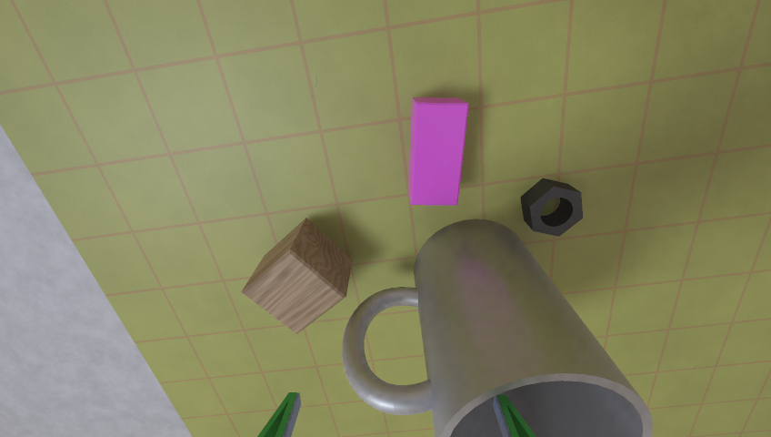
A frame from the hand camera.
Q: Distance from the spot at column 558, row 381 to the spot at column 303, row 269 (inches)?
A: 5.0
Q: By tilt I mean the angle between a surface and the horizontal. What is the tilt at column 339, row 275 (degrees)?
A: 90
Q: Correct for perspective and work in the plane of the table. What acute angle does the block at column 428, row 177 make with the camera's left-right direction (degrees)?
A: 89
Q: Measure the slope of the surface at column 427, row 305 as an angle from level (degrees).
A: 90
